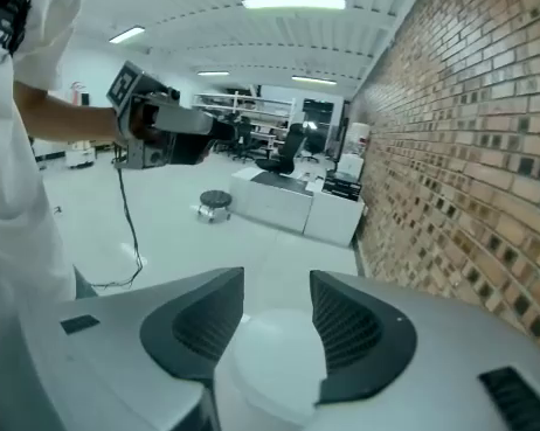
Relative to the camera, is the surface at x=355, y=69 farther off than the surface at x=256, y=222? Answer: Yes
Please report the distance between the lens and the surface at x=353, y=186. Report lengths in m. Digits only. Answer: 1.55
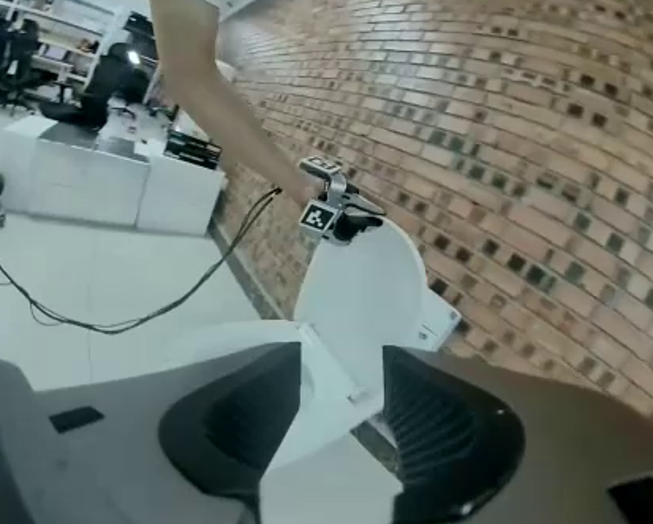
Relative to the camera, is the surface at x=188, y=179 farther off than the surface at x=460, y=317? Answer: Yes
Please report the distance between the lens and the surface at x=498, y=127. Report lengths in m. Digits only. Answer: 0.56
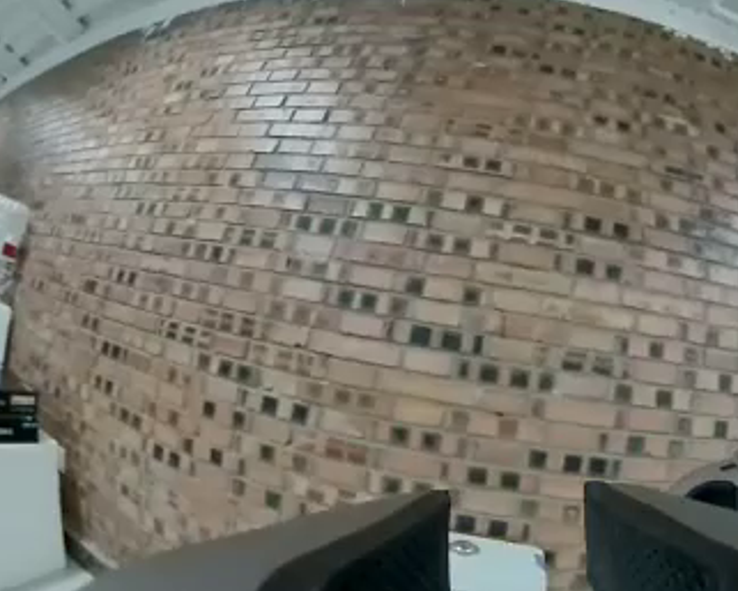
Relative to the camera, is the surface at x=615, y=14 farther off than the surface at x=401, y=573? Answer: Yes
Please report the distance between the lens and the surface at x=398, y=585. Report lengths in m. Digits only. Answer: 0.07
